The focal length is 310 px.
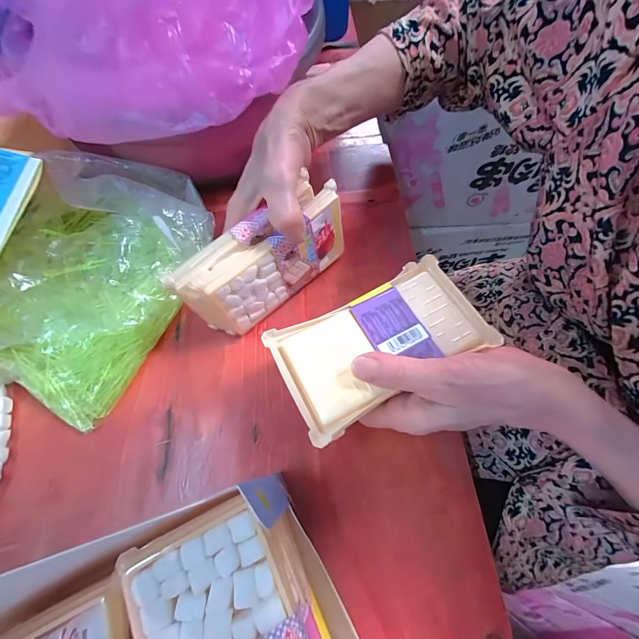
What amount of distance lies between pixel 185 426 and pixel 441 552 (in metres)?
0.208

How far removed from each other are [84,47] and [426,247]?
76.5 centimetres

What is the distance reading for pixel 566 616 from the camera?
34.1cm

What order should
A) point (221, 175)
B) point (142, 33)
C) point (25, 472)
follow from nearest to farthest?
point (142, 33)
point (25, 472)
point (221, 175)

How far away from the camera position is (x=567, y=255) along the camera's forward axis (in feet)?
0.758

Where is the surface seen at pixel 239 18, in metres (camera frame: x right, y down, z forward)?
(-0.052, -0.198, 0.205)

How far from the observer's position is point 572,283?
0.765 feet

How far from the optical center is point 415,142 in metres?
0.571

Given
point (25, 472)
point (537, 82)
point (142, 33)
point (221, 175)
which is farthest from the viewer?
point (221, 175)

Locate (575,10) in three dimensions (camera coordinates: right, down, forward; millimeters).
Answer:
(160, -193, 195)

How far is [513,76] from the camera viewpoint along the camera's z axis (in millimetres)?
243

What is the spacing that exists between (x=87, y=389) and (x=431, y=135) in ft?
2.073

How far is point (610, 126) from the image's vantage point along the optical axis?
0.591 ft

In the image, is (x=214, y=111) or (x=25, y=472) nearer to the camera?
(x=214, y=111)

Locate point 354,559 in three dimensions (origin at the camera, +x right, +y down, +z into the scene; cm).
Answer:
(2.4, 16.1, 20.9)

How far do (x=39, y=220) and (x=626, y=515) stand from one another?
526 millimetres

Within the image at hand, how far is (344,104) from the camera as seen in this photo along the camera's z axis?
0.810 feet

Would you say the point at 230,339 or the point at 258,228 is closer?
the point at 258,228

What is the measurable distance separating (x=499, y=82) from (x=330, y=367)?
0.861 ft

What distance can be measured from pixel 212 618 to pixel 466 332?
0.682 ft

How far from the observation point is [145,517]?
0.719 ft

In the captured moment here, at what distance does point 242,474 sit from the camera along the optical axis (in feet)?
0.768

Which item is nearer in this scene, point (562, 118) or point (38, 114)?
point (562, 118)
